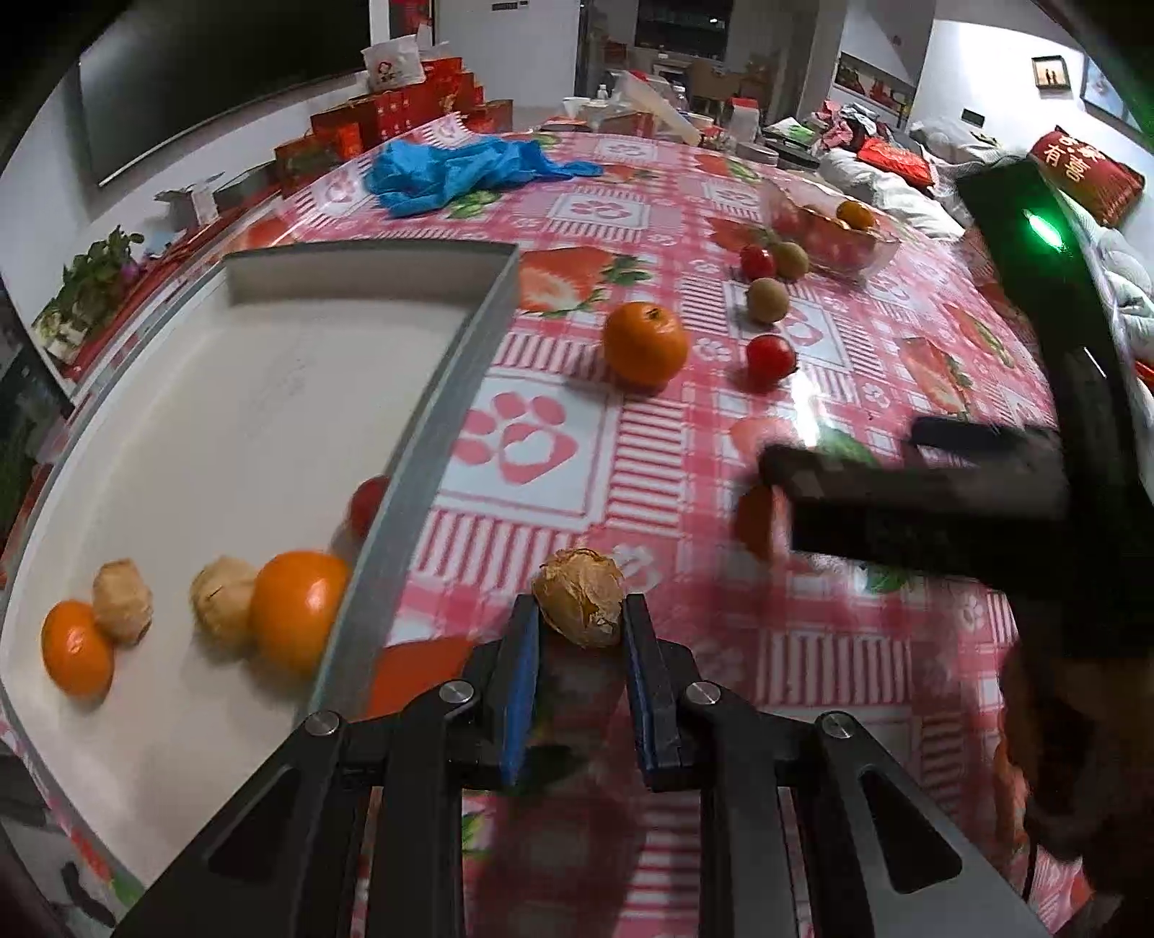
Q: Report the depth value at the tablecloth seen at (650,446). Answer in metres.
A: Around 0.168 m.
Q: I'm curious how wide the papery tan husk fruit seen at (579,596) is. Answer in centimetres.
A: The papery tan husk fruit seen at (579,596): about 2.3 cm.
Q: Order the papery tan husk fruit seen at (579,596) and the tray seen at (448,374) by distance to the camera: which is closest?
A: The papery tan husk fruit, by the look of it.
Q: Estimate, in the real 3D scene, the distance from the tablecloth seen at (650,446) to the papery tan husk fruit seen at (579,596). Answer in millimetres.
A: Around 78 mm.
